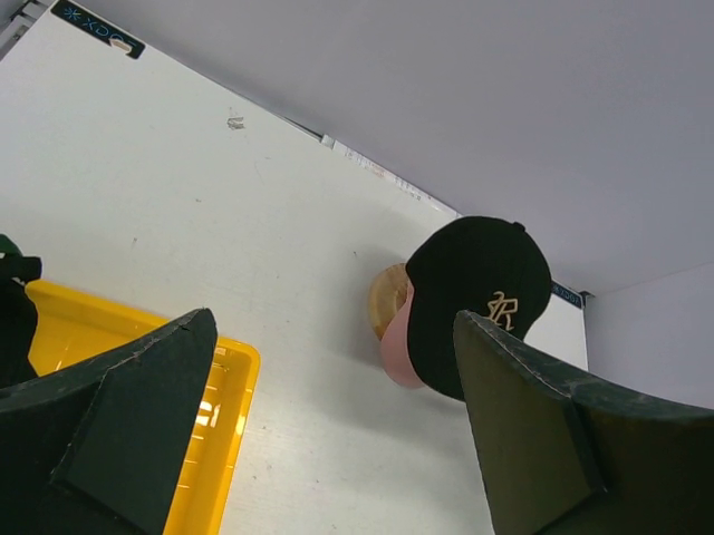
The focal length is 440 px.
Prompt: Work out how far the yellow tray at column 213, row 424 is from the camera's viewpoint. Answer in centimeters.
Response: 49.1 centimetres

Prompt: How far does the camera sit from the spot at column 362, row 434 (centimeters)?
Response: 59.2 centimetres

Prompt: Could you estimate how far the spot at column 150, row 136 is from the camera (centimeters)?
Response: 57.9 centimetres

